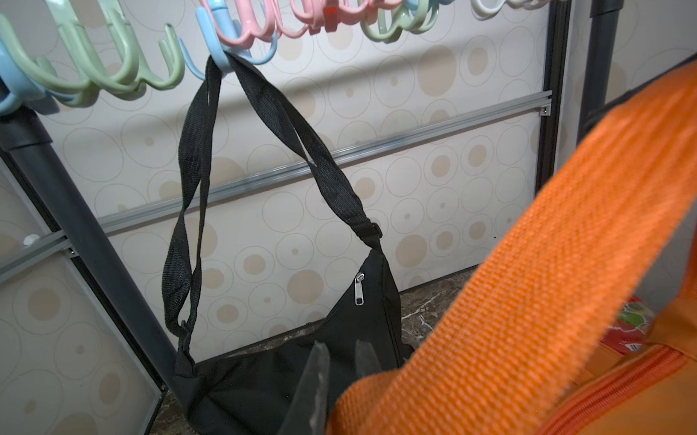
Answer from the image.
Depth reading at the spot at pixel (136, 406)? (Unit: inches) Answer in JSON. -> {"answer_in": 23.7}
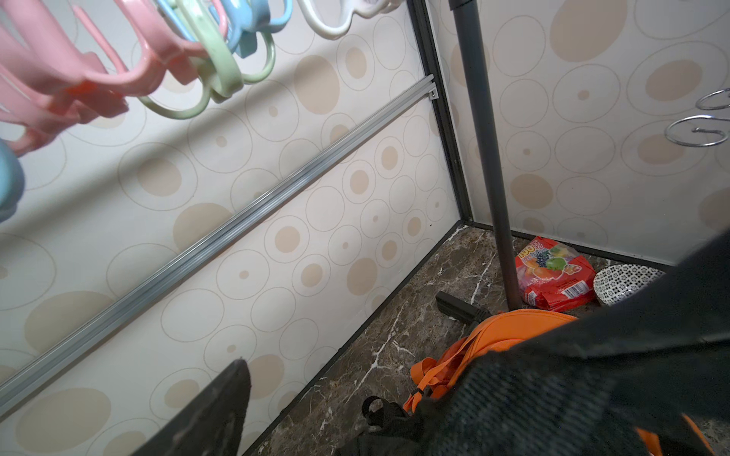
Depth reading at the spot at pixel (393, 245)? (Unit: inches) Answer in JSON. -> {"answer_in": 30.4}
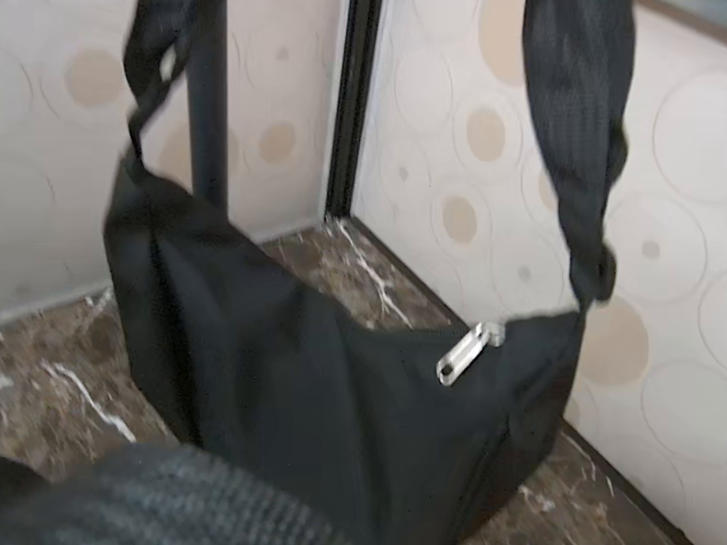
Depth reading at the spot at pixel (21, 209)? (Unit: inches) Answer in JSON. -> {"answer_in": 25.9}
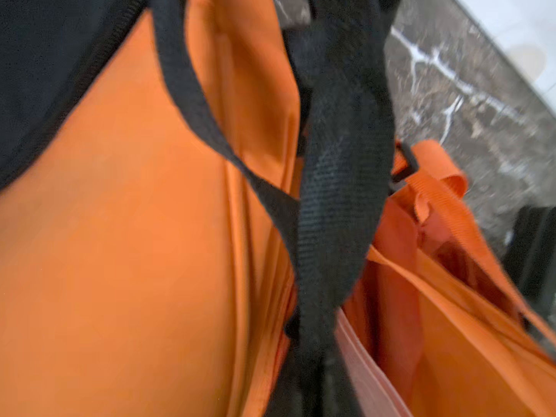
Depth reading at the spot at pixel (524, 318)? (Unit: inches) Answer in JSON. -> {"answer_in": 5.8}
